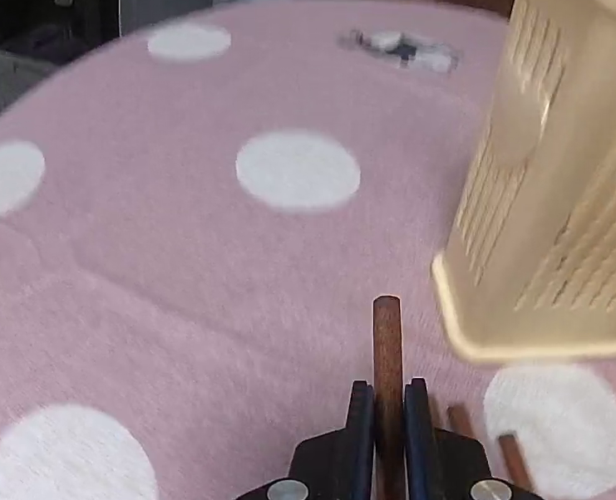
Query: Which one is more in the foreground, point column 483, row 181 or point column 180, row 202?
Result: point column 483, row 181
Query: how far away is point column 53, row 335 from the camera in this shot
(in cm) Leave out the unit.
Result: 19.5
Query: I need to know which of point column 521, row 115 and point column 203, row 158 is farther from the camera.
Result: point column 203, row 158
Query: Let me know the depth of point column 157, row 341. (in cm) Leave out the unit.
Result: 19.9
